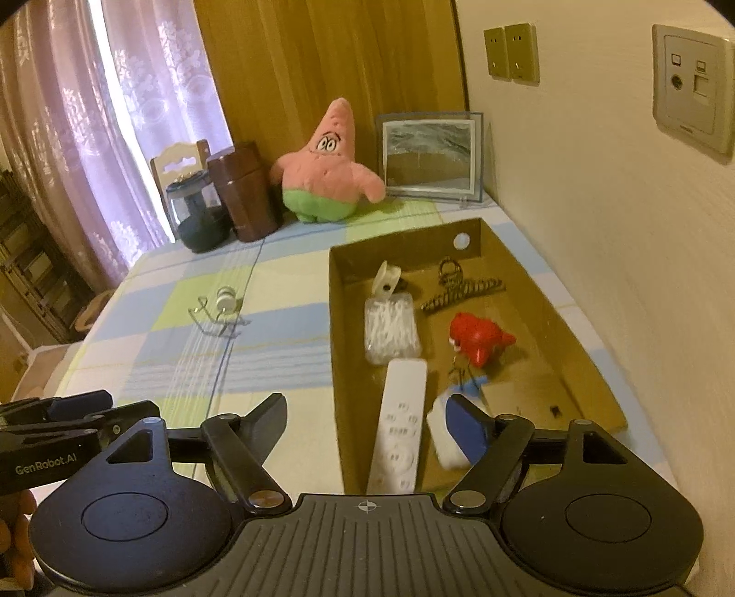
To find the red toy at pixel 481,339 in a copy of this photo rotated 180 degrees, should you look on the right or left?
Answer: left
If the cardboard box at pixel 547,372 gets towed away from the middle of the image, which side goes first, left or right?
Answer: right
